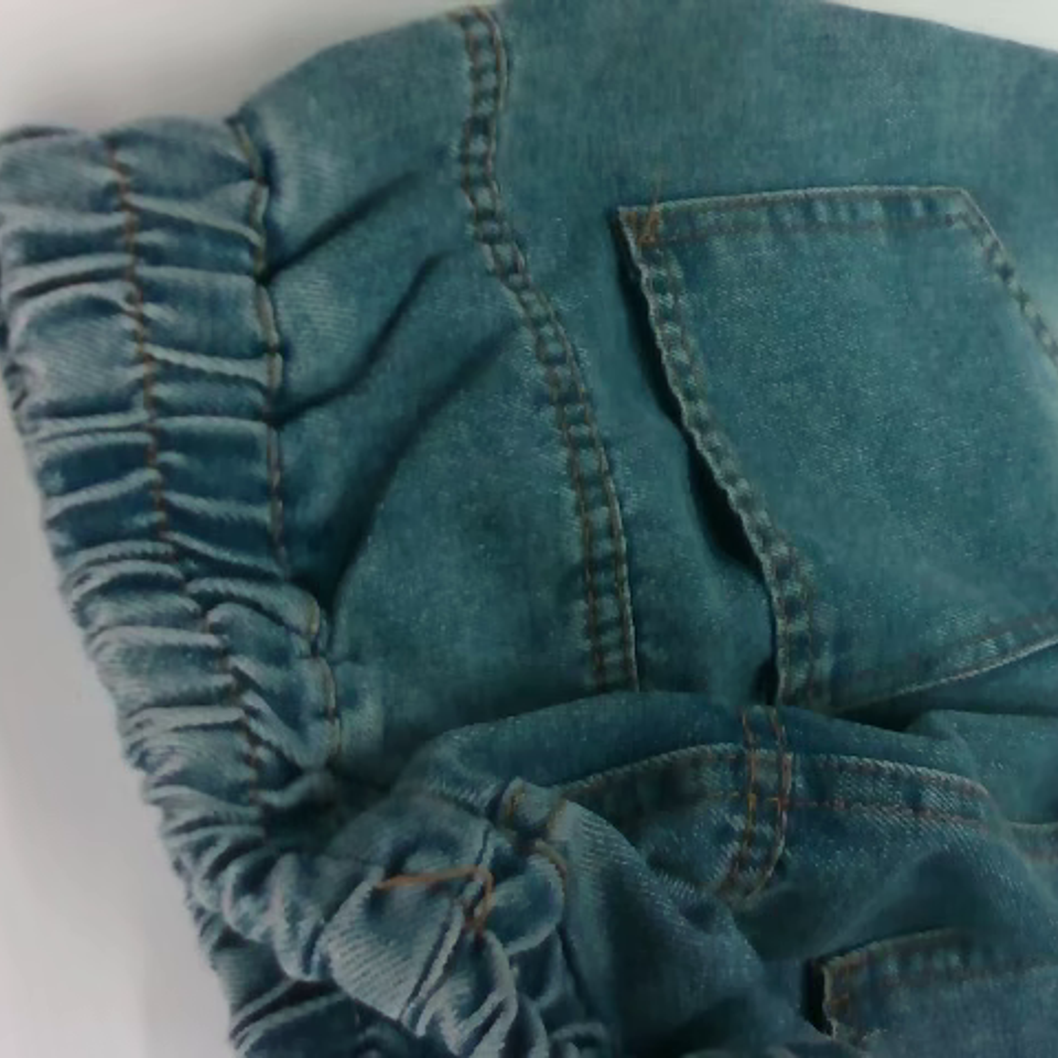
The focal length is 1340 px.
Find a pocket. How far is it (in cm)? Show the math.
Position in the image: (884, 406)
Edges: (812, 193), (977, 670)
Size in pixels = sqrt((977 - 812)^2 + (670 - 193)^2) = 505 px
Actual size: about 11.4 cm
Distance = focal length * actual size / size in pixels = 1340 * 11.4 / 505 = 30.2 cm
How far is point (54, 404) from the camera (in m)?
0.205
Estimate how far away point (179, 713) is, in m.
0.204
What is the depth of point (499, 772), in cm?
22.4
